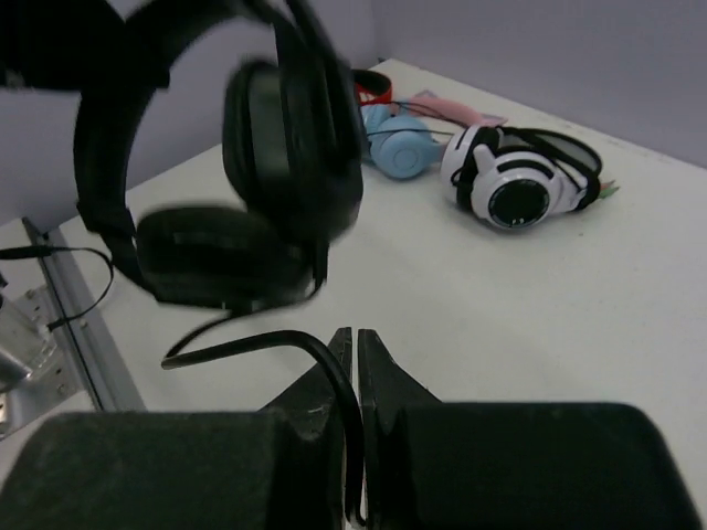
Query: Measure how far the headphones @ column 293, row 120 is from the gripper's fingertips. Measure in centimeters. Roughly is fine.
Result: 10 centimeters
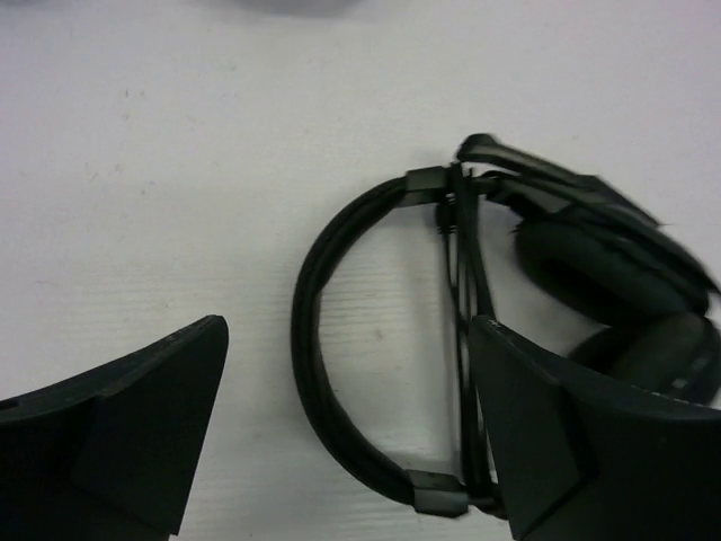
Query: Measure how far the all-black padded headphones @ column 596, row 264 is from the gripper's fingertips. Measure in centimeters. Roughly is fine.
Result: 12 centimeters
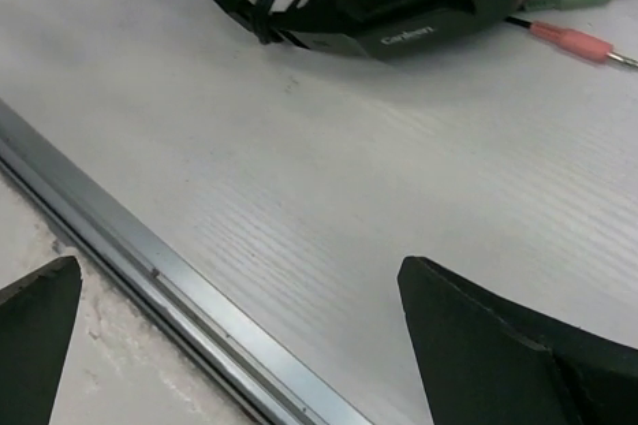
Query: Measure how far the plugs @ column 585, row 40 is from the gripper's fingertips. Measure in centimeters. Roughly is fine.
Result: 19 centimeters
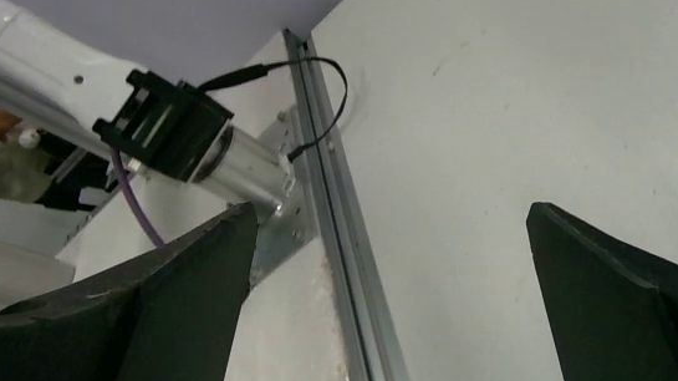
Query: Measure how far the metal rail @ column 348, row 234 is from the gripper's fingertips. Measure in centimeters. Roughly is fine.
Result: 26 centimeters
